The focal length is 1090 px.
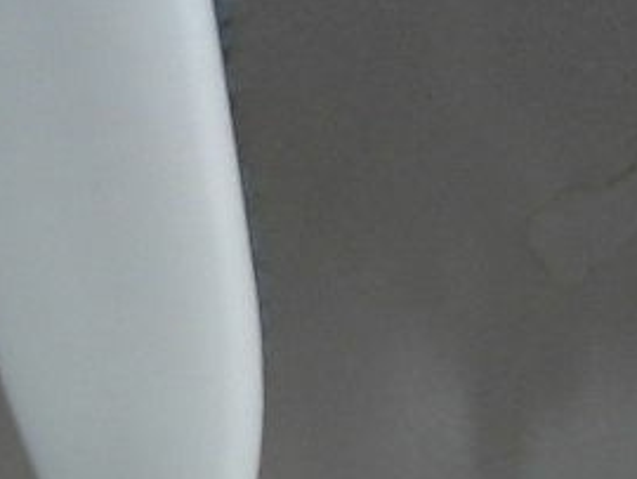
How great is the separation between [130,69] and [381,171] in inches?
1.86

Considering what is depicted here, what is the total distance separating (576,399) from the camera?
0.206 meters

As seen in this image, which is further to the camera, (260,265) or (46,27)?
(260,265)

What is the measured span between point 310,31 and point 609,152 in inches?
2.20

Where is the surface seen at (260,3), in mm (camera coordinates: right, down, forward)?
(-10, -39, 188)

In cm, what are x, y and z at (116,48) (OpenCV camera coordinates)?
(-3.2, -3.0, 17.6)

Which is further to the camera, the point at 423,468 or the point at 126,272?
the point at 423,468

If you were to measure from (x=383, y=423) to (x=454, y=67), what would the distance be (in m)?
0.066

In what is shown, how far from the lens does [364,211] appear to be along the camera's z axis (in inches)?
7.74

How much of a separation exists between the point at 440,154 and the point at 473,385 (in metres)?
0.044

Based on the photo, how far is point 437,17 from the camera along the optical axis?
19.0 cm

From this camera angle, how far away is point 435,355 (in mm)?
203

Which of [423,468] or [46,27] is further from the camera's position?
[423,468]

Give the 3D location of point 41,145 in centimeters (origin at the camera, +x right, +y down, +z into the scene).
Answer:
(-4.5, -1.5, 17.8)

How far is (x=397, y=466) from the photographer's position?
20.8cm

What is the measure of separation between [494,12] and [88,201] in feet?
0.245

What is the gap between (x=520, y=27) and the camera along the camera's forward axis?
0.190 m

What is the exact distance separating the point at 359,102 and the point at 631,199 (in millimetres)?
51

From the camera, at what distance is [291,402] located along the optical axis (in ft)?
0.669

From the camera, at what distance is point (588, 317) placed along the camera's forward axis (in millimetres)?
202

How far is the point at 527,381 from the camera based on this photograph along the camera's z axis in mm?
205
